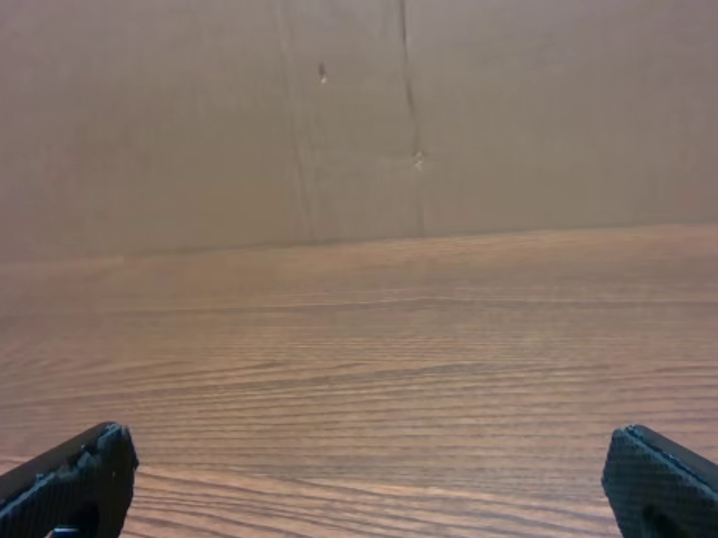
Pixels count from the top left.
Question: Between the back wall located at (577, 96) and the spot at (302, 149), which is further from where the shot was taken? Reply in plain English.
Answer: I think the spot at (302, 149).

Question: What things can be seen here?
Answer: Two dark gripper fingertips, a wood-grain surface, and a creased brownish panel behind it.

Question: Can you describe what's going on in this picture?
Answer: The view shows an empty brown surface with wood grain running across it, meeting a plain brownish upright panel at the back. The panel has a couple of vertical creases and small marks. Two dark, ridged gripper fingertips poke in at the lower left and lower right corners, with nothing between them.

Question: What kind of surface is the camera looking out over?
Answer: A brown wood-grain surface

